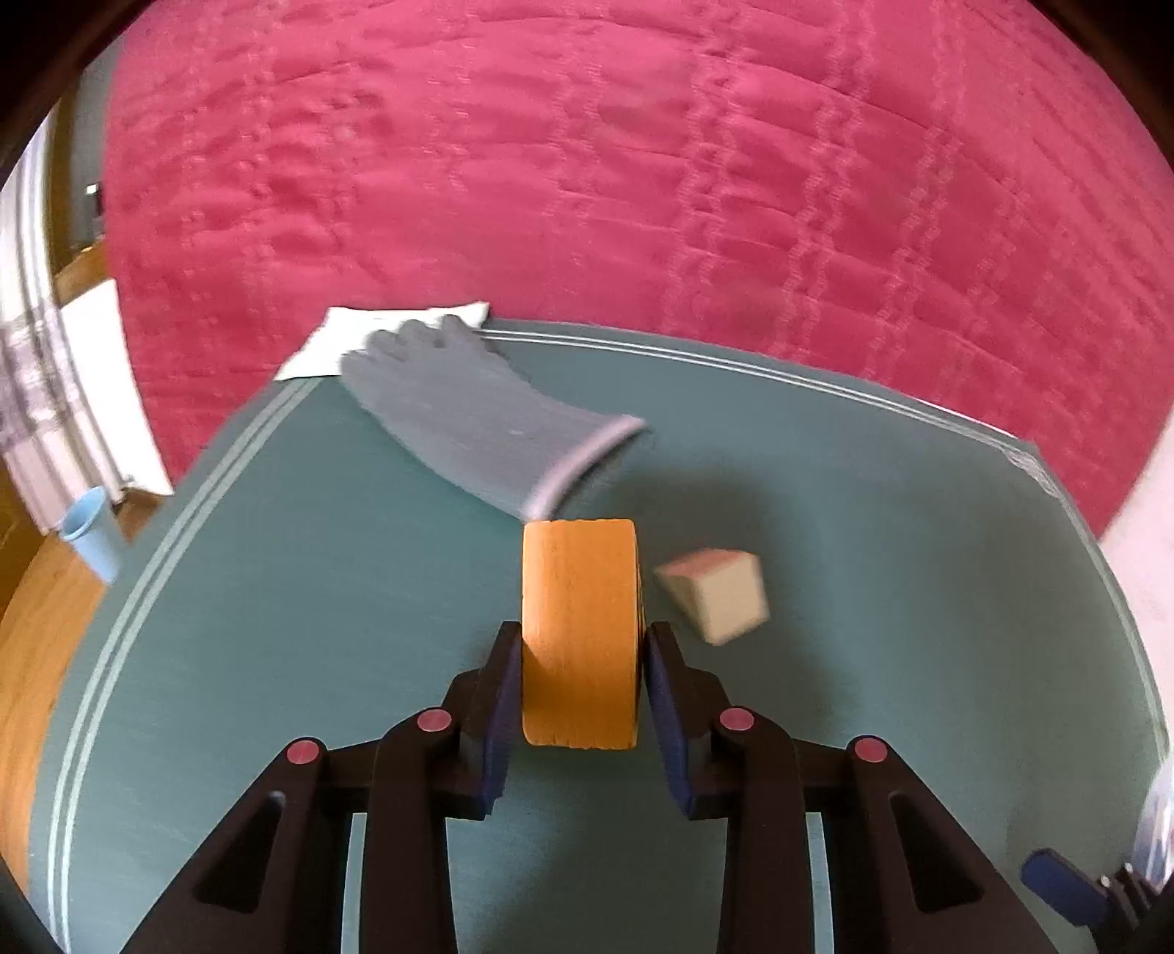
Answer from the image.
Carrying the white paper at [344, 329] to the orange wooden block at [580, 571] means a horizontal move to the right in the frame.
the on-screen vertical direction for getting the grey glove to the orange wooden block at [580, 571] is down
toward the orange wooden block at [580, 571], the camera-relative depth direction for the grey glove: closer
